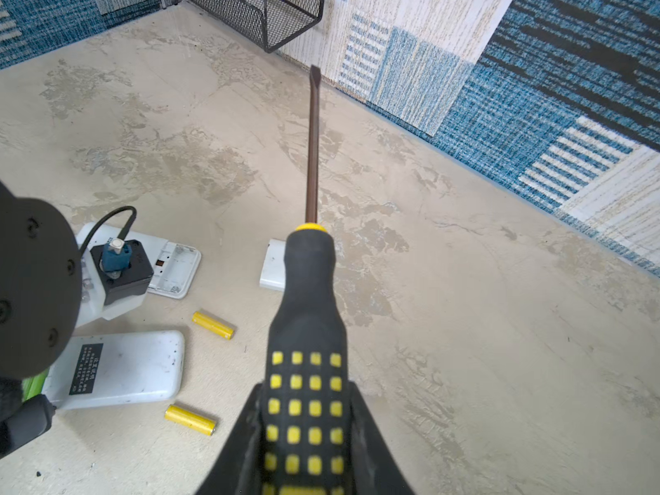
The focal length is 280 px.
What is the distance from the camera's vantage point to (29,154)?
319 millimetres

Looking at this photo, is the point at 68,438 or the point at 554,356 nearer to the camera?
the point at 68,438

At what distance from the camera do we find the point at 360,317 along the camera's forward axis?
0.305 meters

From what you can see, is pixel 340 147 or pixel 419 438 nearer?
pixel 419 438

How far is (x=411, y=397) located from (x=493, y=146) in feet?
1.225

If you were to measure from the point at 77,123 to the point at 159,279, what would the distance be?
10.96 inches

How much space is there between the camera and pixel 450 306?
0.333 metres

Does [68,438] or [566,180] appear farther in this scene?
[566,180]

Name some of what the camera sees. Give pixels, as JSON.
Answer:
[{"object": "screwdriver", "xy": [308, 279]}]

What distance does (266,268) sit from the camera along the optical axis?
11.68 inches

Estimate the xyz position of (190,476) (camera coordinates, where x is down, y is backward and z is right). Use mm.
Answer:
(171, -214, -112)

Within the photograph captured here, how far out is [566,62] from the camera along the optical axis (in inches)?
13.99

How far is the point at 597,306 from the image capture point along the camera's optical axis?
1.223 ft

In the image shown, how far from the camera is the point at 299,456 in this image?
0.062 metres

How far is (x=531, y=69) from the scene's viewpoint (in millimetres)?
374

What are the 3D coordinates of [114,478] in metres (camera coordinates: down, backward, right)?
(0.168, -0.203, -0.168)

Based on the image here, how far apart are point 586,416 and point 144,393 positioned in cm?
41.9

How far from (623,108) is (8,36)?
0.900 meters
